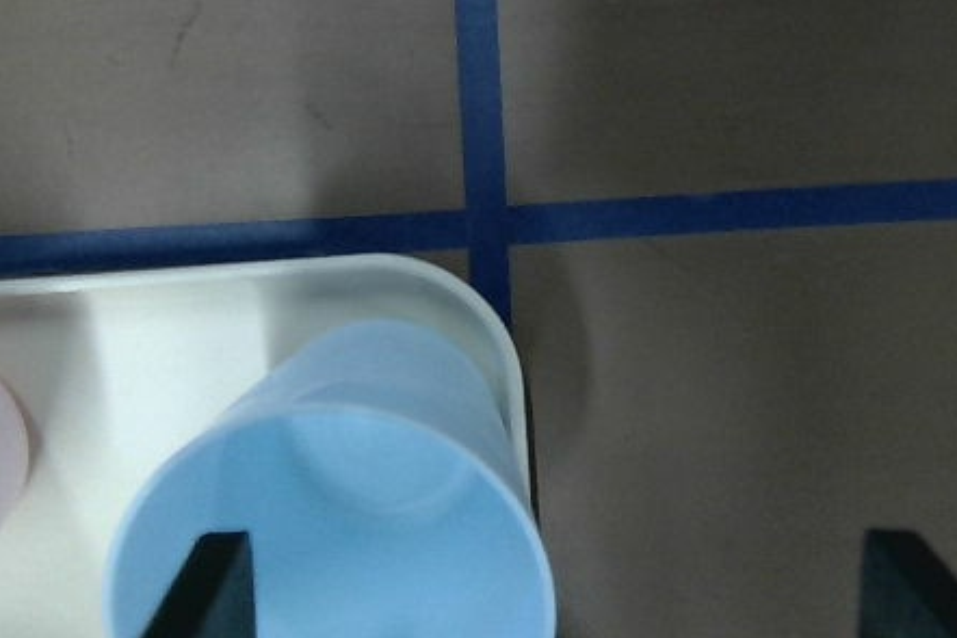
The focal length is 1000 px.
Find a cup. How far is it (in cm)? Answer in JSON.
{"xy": [364, 468], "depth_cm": 25.1}
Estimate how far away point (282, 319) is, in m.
0.24
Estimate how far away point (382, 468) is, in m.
0.25
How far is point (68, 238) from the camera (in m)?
0.24
